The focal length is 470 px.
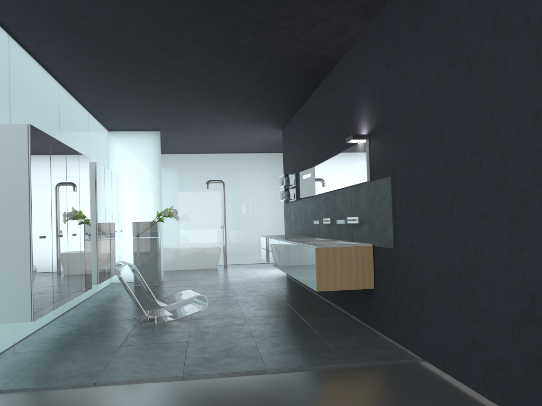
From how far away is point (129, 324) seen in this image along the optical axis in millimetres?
6650

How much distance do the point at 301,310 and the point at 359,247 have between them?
1.96m

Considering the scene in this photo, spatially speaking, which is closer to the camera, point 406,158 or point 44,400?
point 44,400

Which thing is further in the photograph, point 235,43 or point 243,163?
point 243,163

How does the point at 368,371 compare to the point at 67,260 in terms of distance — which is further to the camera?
the point at 67,260

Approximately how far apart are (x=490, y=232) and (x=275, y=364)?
92.4 inches

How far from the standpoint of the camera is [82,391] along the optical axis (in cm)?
402

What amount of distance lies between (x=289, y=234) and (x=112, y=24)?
649 cm

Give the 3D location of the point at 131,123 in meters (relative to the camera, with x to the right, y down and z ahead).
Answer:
(-3.27, -2.09, 10.96)

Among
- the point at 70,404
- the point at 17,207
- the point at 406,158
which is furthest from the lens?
the point at 17,207

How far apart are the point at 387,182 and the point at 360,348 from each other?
1859 mm

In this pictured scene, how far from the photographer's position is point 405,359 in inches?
182

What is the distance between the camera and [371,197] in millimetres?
5798

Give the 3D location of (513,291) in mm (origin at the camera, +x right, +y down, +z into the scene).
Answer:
(1654, 535, 3199)

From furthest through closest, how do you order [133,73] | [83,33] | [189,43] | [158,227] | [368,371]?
[158,227], [133,73], [189,43], [83,33], [368,371]

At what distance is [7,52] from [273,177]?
10.9 m

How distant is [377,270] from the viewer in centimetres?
574

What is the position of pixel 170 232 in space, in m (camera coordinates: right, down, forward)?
(-3.34, 0.65, 15.55)

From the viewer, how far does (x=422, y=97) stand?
445cm

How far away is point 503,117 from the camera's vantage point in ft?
10.7

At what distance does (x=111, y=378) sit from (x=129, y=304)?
4255 millimetres

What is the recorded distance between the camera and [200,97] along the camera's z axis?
349 inches

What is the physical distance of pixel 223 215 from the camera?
49.4 ft
